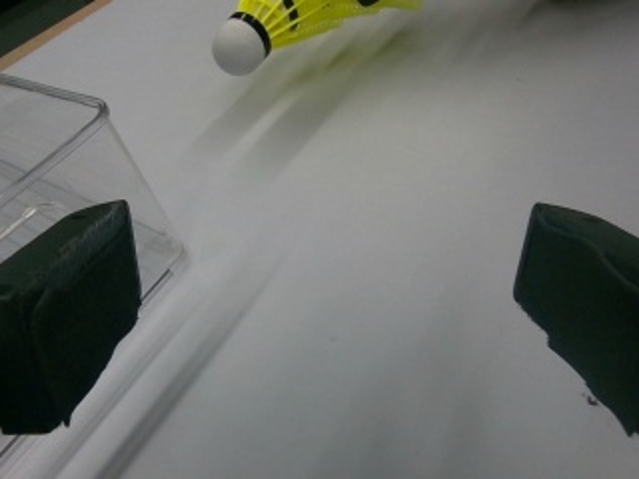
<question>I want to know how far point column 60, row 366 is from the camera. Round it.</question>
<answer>Around 7 centimetres.</answer>
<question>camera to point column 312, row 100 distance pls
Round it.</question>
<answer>Around 26 centimetres.</answer>
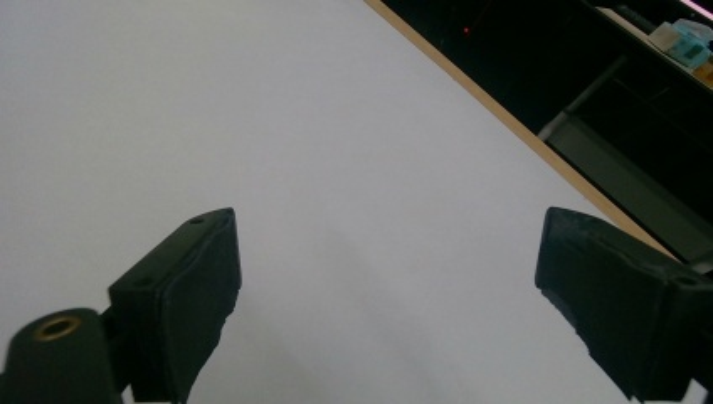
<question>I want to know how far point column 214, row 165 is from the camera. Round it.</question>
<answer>Around 21 centimetres.</answer>
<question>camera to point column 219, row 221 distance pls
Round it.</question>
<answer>Around 9 centimetres.</answer>
